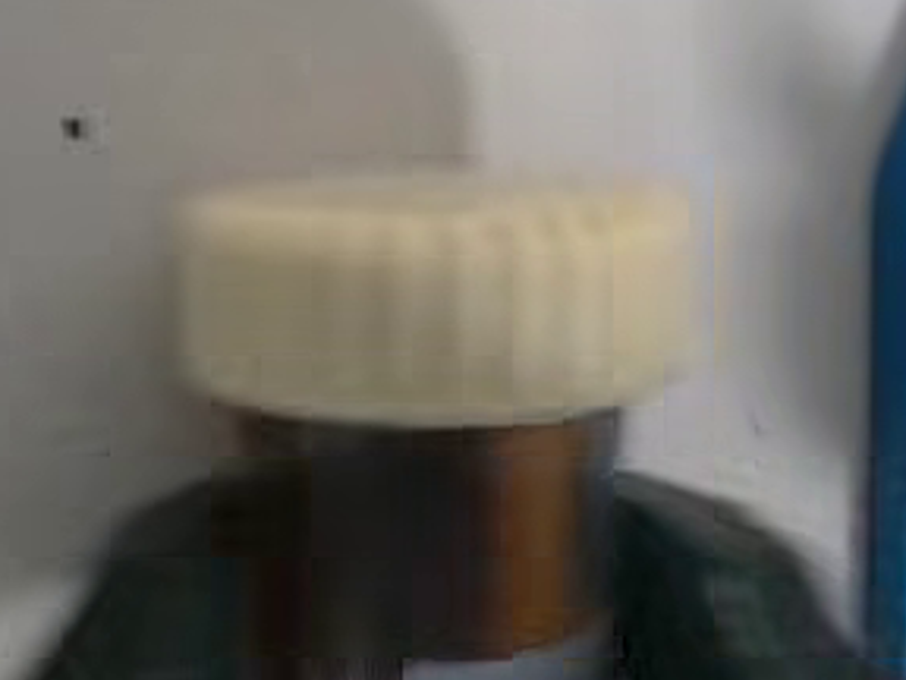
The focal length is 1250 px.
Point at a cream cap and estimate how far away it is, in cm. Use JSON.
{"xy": [397, 297], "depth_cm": 7.5}
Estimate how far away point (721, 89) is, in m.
0.112
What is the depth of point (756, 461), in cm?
12.5
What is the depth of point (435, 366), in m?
0.076
